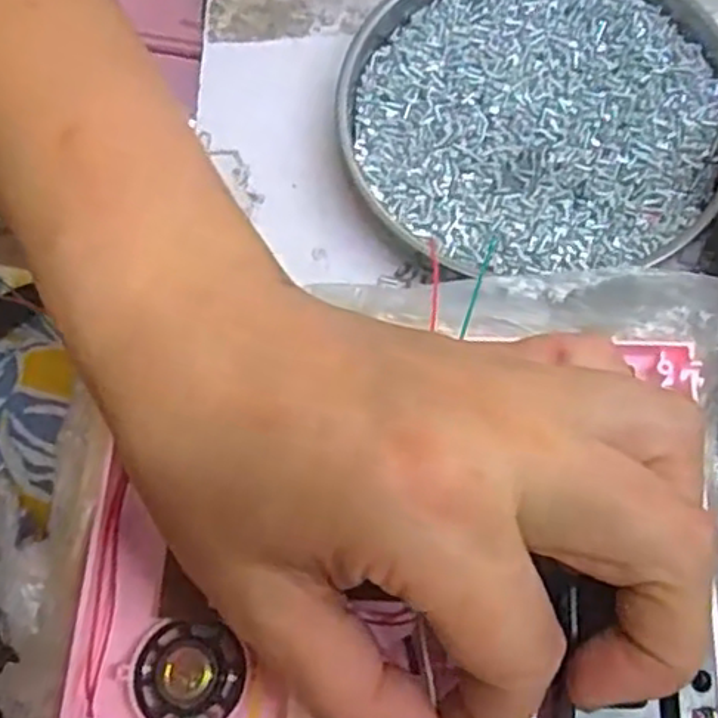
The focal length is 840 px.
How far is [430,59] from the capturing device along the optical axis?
0.299 m

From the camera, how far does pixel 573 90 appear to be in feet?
0.982

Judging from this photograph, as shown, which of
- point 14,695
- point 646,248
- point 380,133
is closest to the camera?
point 14,695

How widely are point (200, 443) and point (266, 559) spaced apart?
26 millimetres

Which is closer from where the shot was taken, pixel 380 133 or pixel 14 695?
pixel 14 695

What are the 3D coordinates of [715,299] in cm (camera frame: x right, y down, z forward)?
(10.5, -1.8, 24.0)

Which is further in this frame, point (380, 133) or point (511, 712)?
point (380, 133)

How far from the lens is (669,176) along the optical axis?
10.91 inches

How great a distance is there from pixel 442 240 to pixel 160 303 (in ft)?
0.415

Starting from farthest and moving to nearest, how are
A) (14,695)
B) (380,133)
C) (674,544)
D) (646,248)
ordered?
(380,133) → (646,248) → (14,695) → (674,544)

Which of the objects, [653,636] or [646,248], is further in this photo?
[646,248]

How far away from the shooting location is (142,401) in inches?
7.10

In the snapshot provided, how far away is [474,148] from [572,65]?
0.049 m

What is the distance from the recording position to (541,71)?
0.982 ft

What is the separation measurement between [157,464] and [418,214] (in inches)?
5.67

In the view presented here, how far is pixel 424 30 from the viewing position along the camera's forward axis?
30.5cm

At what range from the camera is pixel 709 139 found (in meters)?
0.279

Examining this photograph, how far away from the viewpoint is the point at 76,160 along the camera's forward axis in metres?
0.206

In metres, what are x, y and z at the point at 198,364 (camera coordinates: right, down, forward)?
(-0.032, 0.001, 0.172)

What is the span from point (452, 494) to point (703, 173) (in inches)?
7.09

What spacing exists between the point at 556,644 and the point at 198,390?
0.287 feet

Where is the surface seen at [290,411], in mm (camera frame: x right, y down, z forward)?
(-13, 10, 162)

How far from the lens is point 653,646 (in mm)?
162
